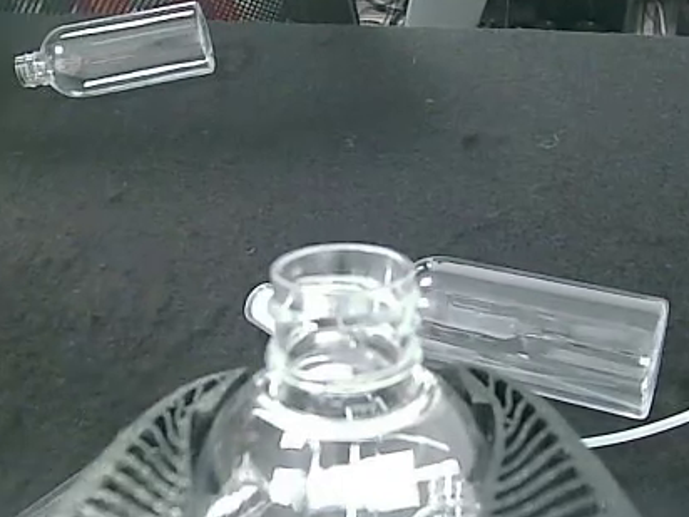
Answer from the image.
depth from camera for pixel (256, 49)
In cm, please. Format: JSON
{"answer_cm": 40.3}
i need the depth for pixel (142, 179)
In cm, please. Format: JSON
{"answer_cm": 35.3}
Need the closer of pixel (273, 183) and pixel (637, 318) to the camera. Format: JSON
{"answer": "pixel (637, 318)"}
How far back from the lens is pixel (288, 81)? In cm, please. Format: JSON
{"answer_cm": 38.2}
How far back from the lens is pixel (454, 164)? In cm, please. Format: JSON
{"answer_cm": 32.7}
